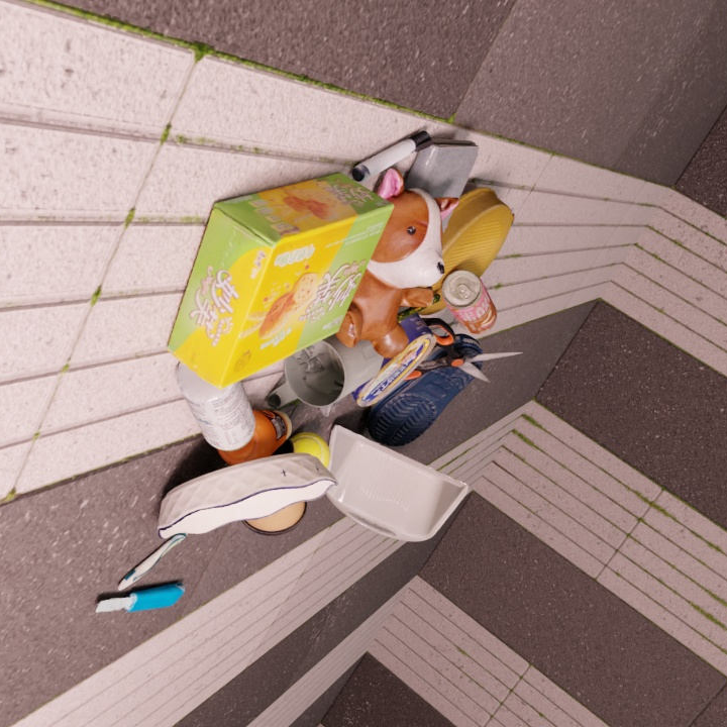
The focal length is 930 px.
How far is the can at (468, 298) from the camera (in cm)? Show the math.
Edges: (452, 272), (484, 331)
Real span ≈ 9.6 cm
Span in the image = √((484 - 452)² + (331 - 272)²) = 67 px
Distance from the camera = focal length · real span / span in the image = 930 · 9.6 / 67 = 133.3 cm
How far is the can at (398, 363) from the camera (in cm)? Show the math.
Edges: (420, 317), (361, 406)
Real span ≈ 14.8 cm
Span in the image = √((420 - 361)² + (406 - 317)²) = 107 px
Distance from the camera = focal length · real span / span in the image = 930 · 14.8 / 107 = 128.6 cm
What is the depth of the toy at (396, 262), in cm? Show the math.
Edges: (422, 189), (378, 353)
Real span ≈ 18.9 cm
Span in the image = √((422 - 378)² + (353 - 189)²) = 170 px
Distance from the camera = focal length · real span / span in the image = 930 · 18.9 / 170 = 103.4 cm
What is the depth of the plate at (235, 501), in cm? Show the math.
Edges: (157, 522), (332, 475)
Real span ≈ 20.3 cm
Span in the image = √((332 - 157)² + (522 - 475)²) = 181 px
Distance from the camera = focal length · real span / span in the image = 930 · 20.3 / 181 = 104.3 cm
